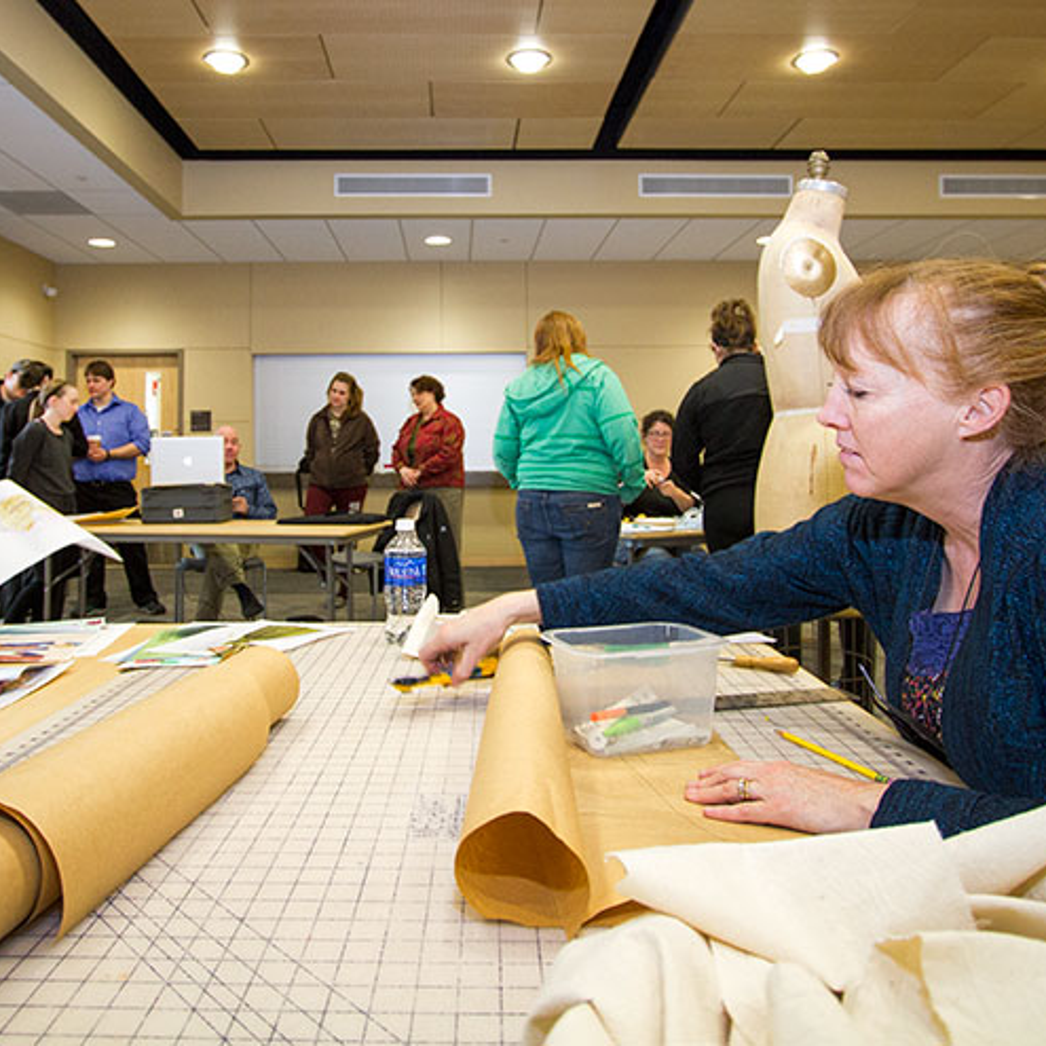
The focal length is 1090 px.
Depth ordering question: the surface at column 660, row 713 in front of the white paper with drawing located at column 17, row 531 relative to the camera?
Yes.

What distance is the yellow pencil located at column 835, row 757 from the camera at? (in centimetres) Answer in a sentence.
From the viewpoint of this photo, the yellow pencil located at column 835, row 757 is 103.8 centimetres away.

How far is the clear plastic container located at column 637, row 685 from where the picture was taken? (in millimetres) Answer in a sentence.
From the lens, the clear plastic container located at column 637, row 685 is about 1109 millimetres away.

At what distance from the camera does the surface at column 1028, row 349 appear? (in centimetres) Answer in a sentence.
From where the picture was taken, the surface at column 1028, row 349 is about 97.7 centimetres away.

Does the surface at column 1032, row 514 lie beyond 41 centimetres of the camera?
Yes.

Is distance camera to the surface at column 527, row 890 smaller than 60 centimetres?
No.

